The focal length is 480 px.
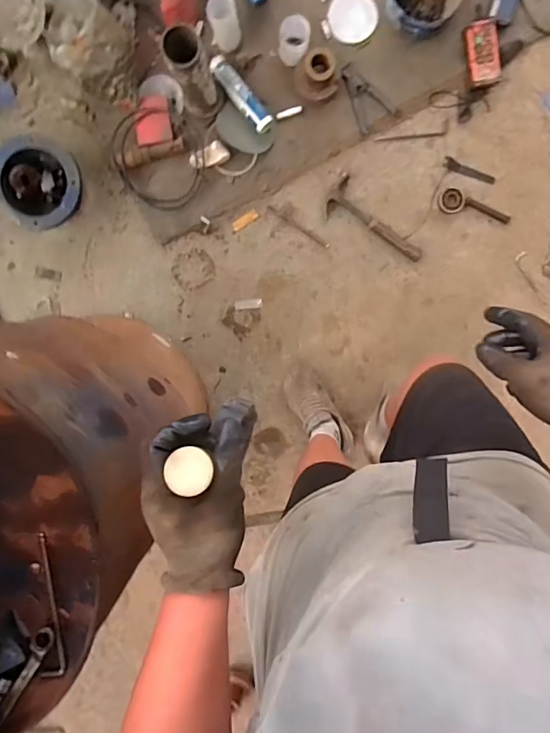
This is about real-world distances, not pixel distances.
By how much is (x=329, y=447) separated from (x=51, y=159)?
104.7 cm

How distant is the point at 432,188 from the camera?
1.374m

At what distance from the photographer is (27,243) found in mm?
1324

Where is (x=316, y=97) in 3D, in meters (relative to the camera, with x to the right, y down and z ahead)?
(0.113, -0.726, 1.307)

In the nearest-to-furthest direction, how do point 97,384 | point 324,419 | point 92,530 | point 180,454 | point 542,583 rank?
point 542,583 < point 180,454 < point 92,530 < point 97,384 < point 324,419

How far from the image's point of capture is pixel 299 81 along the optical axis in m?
1.306

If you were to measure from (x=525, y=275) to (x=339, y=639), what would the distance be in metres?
1.362

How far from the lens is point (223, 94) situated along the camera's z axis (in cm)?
128.8

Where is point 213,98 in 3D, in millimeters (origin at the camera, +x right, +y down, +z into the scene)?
(-159, -698, 1259)

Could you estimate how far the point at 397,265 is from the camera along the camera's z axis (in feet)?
4.557

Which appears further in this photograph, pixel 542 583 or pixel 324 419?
pixel 324 419

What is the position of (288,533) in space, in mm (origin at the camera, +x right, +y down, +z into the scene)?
(18, 219, 634)

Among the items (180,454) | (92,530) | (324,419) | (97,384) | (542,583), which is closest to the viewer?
(542,583)

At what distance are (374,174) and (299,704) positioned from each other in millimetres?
1337

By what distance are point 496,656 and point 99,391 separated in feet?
2.176

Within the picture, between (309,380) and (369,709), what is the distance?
111.7cm

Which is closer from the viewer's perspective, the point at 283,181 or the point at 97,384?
the point at 97,384

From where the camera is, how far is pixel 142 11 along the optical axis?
1303 mm

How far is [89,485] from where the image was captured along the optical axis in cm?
57.8

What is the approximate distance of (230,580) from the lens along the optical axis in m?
0.419

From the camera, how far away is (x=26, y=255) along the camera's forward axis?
1.326 m

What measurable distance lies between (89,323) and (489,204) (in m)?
1.129

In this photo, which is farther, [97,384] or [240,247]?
[240,247]
